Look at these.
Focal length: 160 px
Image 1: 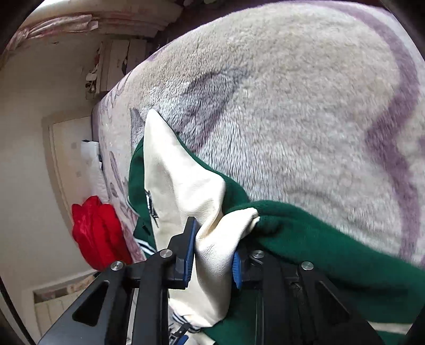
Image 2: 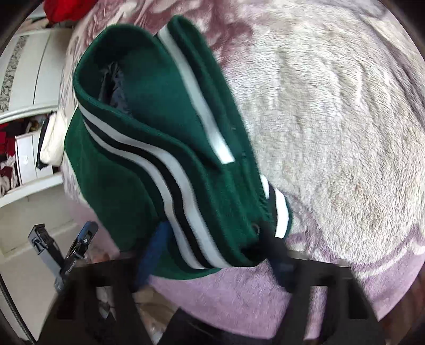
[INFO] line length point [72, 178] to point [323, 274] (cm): 72
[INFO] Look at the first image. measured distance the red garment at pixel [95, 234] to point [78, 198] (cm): 63
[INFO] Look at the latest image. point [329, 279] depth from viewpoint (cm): 5
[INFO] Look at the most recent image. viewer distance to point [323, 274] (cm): 5
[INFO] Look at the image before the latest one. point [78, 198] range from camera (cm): 119
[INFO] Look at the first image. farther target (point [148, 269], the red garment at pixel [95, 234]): red garment at pixel [95, 234]
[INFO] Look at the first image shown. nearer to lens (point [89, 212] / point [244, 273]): point [244, 273]
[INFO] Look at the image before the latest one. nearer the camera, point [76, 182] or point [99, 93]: point [99, 93]
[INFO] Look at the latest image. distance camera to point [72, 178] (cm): 47
